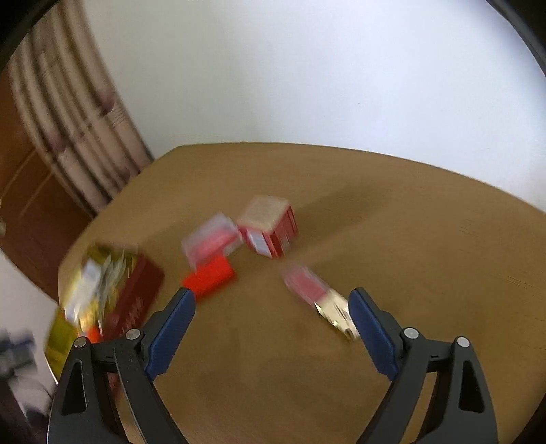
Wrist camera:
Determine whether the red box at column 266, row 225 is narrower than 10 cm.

Yep.

